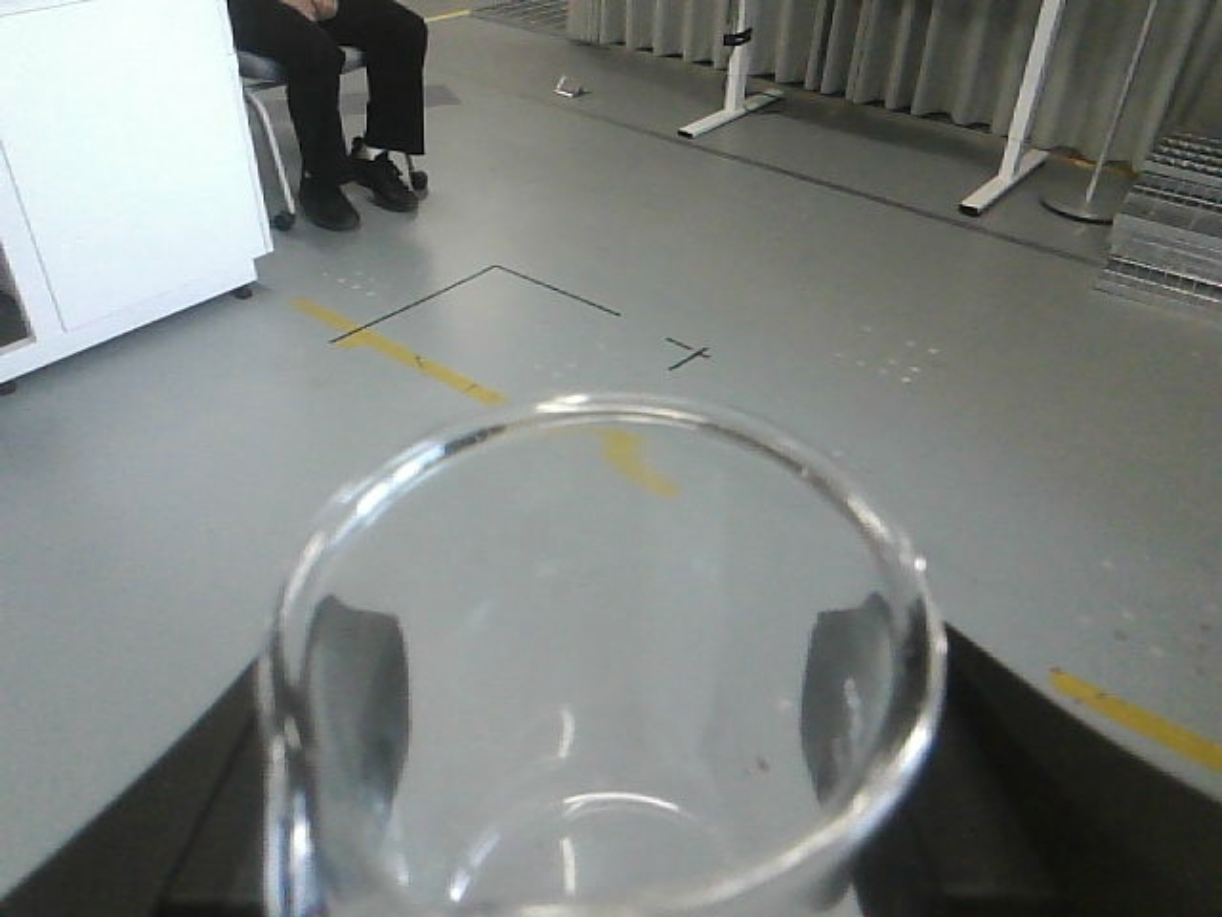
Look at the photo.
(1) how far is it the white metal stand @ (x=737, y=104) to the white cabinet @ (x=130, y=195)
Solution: 91.1 inches.
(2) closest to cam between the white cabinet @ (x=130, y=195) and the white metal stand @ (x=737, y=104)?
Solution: The white cabinet.
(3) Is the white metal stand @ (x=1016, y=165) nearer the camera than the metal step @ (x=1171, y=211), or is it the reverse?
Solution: The metal step.
